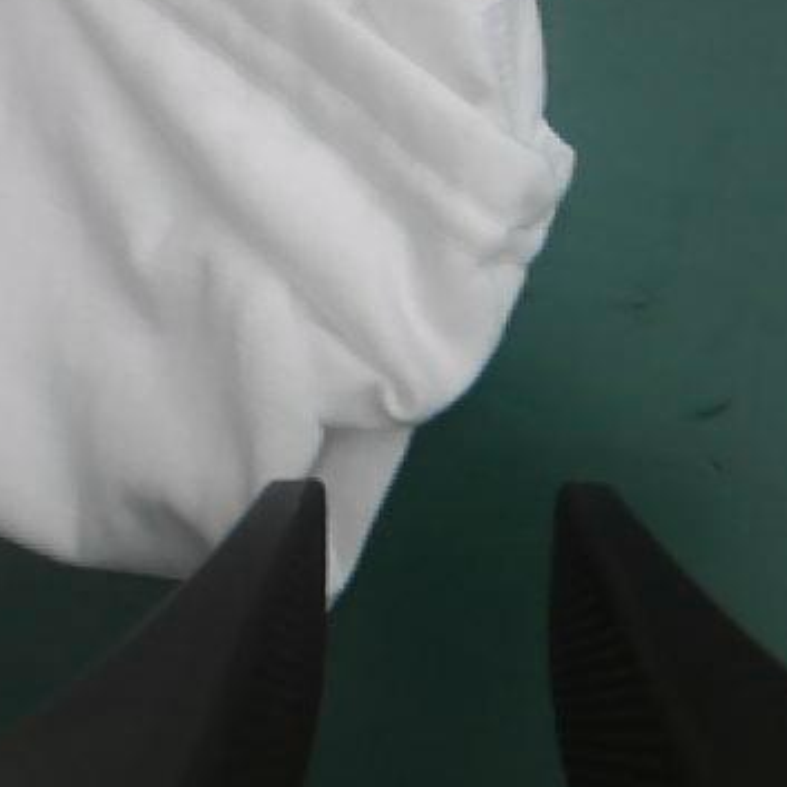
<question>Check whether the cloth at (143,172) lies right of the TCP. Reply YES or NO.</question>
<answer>NO</answer>
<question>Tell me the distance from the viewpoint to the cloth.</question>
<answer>18.4 centimeters</answer>
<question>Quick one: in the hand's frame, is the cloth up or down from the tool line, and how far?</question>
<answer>up 2.4 centimeters</answer>
